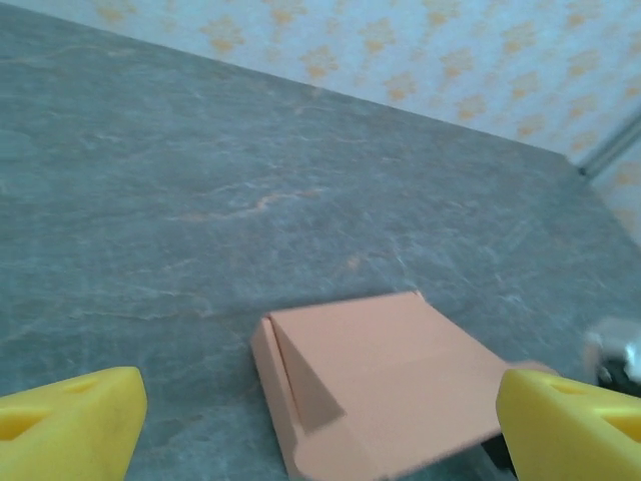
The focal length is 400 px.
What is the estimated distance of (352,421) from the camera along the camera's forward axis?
0.653ft

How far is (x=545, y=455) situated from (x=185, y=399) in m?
0.248

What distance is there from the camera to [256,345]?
29.0 cm

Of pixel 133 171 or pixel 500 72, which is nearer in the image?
pixel 133 171

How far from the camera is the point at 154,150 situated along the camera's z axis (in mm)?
411

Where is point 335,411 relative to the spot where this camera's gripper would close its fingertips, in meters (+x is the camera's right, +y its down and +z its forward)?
(0.009, 0.057, 0.118)

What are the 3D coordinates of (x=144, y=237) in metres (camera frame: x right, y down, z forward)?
(-0.149, -0.003, 0.341)

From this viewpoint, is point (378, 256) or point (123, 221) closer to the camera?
point (123, 221)

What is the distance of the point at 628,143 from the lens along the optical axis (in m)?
0.759

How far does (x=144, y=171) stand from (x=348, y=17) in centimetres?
36.1

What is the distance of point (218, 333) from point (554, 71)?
68.8cm

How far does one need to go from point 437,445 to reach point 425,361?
0.071 metres

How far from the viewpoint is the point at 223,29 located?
53.9 cm

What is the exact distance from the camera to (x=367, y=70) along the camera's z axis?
0.612 metres

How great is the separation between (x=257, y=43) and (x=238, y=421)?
1.634ft

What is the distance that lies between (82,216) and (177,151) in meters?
0.127

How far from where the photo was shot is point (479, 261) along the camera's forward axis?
0.484 metres

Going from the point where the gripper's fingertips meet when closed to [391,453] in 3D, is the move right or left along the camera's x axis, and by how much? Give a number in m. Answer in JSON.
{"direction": "right", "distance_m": 0.034}

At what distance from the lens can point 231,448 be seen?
0.864ft

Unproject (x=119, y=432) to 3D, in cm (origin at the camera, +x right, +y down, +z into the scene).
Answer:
(-4.2, 4.1, 8.4)

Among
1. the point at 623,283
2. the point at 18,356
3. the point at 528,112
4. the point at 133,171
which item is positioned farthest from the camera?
the point at 528,112

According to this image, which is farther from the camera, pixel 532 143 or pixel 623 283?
pixel 532 143

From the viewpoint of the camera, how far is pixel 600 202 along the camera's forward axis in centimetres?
71.8

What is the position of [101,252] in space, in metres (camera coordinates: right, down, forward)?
(-0.175, 0.009, 0.319)

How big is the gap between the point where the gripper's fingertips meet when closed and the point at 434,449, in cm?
13.1

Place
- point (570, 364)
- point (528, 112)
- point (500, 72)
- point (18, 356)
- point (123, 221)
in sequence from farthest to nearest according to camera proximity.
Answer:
point (528, 112) → point (500, 72) → point (570, 364) → point (123, 221) → point (18, 356)

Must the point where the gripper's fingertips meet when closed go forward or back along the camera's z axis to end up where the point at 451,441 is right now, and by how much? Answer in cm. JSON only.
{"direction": "forward", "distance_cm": 10.5}
